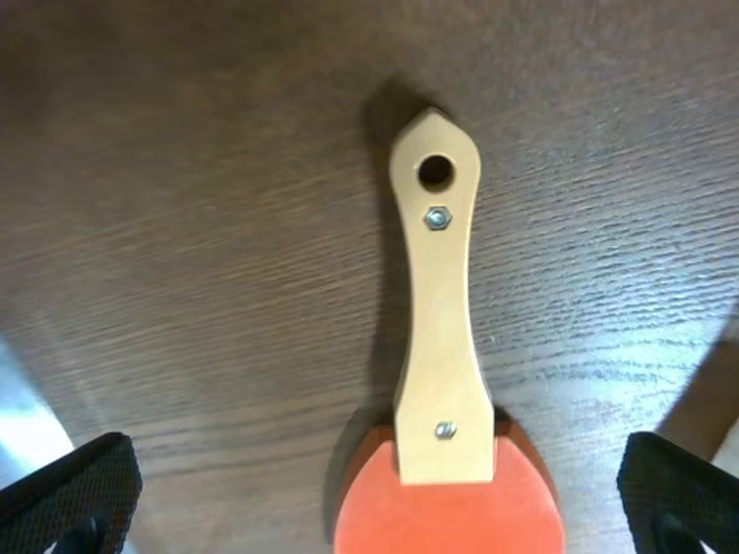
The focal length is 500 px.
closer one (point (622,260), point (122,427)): point (622,260)
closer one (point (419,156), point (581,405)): point (419,156)
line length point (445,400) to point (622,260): 7.5 centimetres
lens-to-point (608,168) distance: 15.4 centimetres
